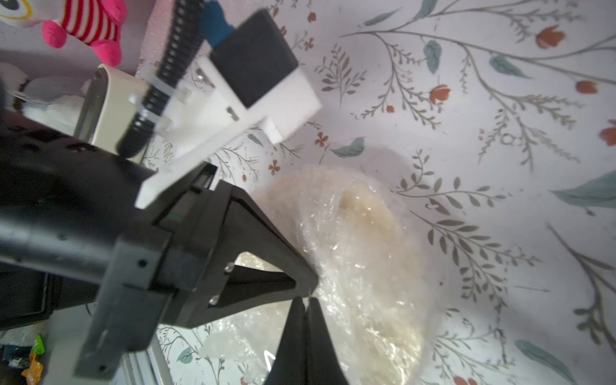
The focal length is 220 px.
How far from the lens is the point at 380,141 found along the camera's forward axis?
15.8 centimetres

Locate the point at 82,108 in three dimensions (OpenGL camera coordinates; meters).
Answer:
(-0.375, 0.126, -0.362)

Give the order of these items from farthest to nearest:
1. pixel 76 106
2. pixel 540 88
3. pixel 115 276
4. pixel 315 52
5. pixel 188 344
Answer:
pixel 76 106
pixel 188 344
pixel 315 52
pixel 540 88
pixel 115 276

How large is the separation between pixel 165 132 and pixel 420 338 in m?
0.163

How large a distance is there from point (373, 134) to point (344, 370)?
0.145 meters

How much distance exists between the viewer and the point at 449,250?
0.127 metres

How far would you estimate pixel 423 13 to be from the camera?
153 mm

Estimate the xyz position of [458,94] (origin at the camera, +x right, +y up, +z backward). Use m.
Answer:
(0.096, 0.055, -0.135)

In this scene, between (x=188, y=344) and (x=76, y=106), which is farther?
(x=76, y=106)

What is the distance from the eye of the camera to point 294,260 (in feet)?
0.431

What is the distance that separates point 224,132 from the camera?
0.096 metres

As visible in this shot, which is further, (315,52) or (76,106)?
(76,106)

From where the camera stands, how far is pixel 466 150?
12.9 cm

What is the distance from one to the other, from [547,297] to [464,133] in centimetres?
8.7

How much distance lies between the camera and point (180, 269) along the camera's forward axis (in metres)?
0.079

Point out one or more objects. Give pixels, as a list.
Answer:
- cream plate (373, 253)

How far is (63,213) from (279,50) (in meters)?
0.104

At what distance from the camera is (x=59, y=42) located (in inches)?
14.35
